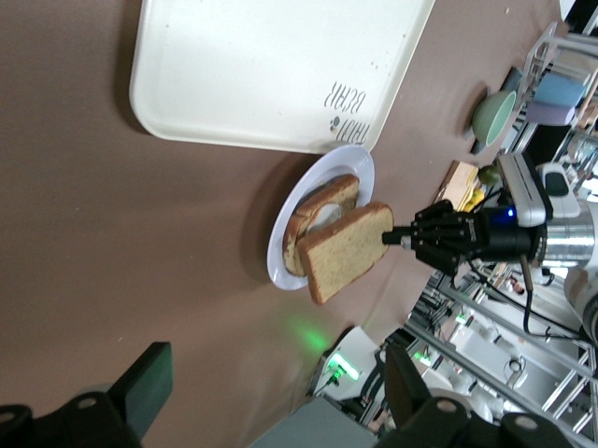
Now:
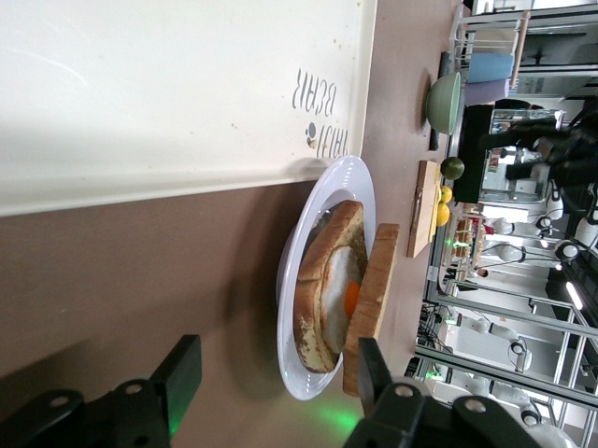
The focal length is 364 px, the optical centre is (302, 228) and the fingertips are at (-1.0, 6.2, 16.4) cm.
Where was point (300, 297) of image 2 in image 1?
[292, 223]
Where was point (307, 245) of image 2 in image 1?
[310, 195]
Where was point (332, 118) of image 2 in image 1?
[356, 115]
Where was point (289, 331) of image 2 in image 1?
[278, 239]
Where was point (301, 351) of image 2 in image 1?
[284, 255]
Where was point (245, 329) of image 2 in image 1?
[254, 238]
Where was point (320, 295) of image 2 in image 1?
[307, 226]
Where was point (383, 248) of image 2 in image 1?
[360, 211]
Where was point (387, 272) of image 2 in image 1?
[351, 221]
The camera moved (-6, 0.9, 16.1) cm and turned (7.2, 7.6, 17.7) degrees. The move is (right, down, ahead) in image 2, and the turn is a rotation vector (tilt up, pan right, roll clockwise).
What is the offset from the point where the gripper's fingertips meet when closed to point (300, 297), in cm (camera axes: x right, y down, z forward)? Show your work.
Same point in image 1: (292, 223)
Lens distortion: small
With the camera's turn undone = (292, 223) rotated by (-7.2, -7.6, -17.7) degrees = (250, 279)
Parallax in x = 250 - 300 = -50 px
Pixels from centre = 250 - 302 = -52 px
Depth = (focal length * move right - pixels from centre * move ahead) / parallax = (364 * (-6) - (-52) * 16.1) / (-50) = (-2184 - (-837.2)) / (-50) = -1346.8 / (-50) = 26.9 cm
Right of the camera = (x - centre x) * depth / focal length = (300 - 302) * 26.9 / 364 = -0.1 cm
Down from the camera = (y - centre y) * depth / focal length = (297 - 228) * 26.9 / 364 = 5.1 cm
From the fingertips = (right, down, depth) - fingertips = (-0.1, 5.1, 26.9) - (-1.0, 6.2, 16.4) = (0.9, -1.1, 10.5) cm
Would the fingertips close on that exact spot? no
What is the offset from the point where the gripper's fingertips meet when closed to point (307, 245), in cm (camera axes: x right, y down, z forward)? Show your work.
Same point in image 1: (310, 195)
Lens distortion: small
With the camera's turn undone = (310, 195) rotated by (-7.2, -7.6, -17.7) degrees = (259, 247)
Parallax in x = 259 - 307 = -48 px
Pixels from centre = 259 - 302 = -43 px
Depth = (focal length * move right - pixels from centre * move ahead) / parallax = (364 * (-6) - (-43) * 16.1) / (-48) = (-2184 - (-692.3)) / (-48) = -1491.7 / (-48) = 31.1 cm
Right of the camera = (x - centre x) * depth / focal length = (307 - 302) * 31.1 / 364 = 0.4 cm
Down from the camera = (y - centre y) * depth / focal length = (245 - 228) * 31.1 / 364 = 1.5 cm
From the fingertips = (right, down, depth) - fingertips = (0.4, 1.5, 31.1) - (-1.0, 6.2, 16.4) = (1.4, -4.7, 14.7) cm
Would the fingertips close on that exact spot? no
